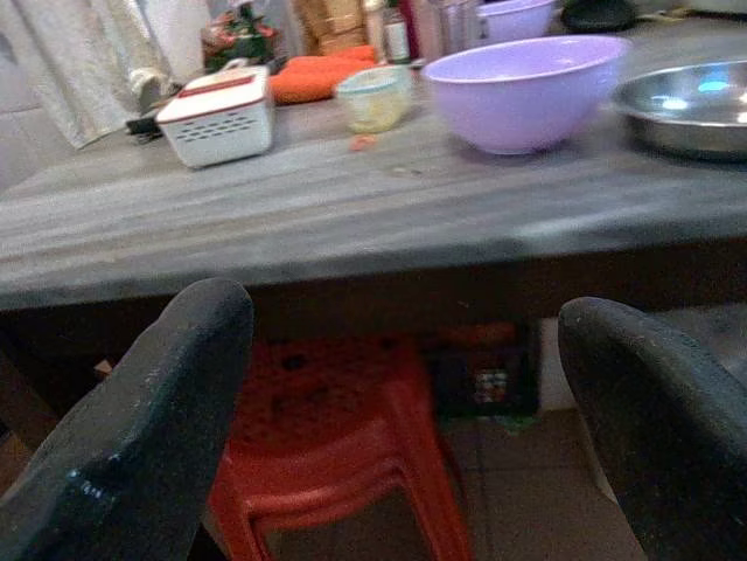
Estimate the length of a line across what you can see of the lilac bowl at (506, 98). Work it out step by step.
Actual size ≈ 12.4 cm
Opposite edges: (437, 109), (615, 83)
Size in the image = sqrt((615 - 437)^2 + (109 - 83)^2) = 180 px
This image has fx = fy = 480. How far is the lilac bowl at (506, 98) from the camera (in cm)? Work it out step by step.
Distance from the camera = focal length * actual size / size in the image = 480 * 12.4 / 180 = 33.1 cm
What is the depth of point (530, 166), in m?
0.343
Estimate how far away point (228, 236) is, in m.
0.335
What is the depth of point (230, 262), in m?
0.303
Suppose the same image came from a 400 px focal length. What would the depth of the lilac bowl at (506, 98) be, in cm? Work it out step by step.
Distance from the camera = focal length * actual size / size in the image = 400 * 12.4 / 180 = 27.6 cm
